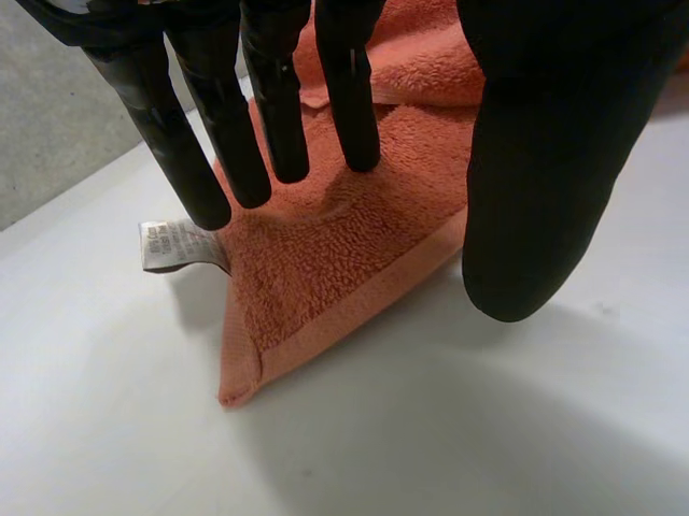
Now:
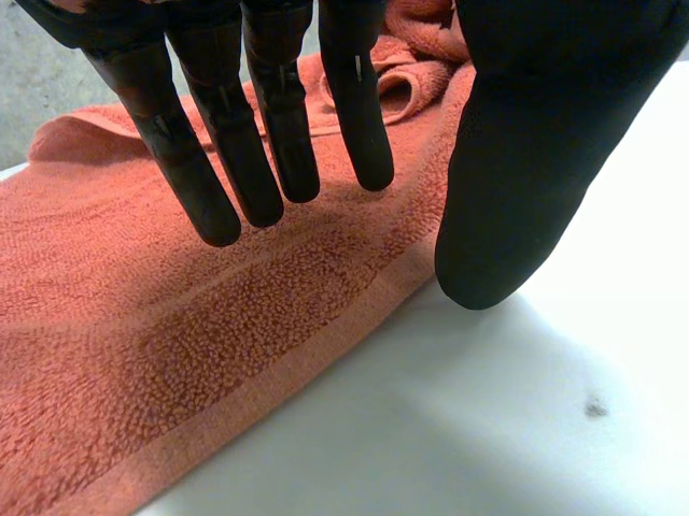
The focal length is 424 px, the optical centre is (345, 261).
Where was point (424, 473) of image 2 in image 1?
out of view
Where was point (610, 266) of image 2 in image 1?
out of view
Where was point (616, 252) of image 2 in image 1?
out of view
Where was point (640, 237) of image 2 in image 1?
out of view
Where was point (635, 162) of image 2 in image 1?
out of view
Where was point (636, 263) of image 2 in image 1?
out of view
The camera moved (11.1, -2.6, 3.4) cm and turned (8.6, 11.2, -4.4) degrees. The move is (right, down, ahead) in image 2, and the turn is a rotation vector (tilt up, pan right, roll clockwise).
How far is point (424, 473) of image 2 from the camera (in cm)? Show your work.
In image 1: out of view, so can't triangulate
Estimated depth ≈ 9.1 cm
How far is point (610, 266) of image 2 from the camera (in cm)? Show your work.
In image 1: out of view, so can't triangulate
Estimated depth ≈ 13.0 cm
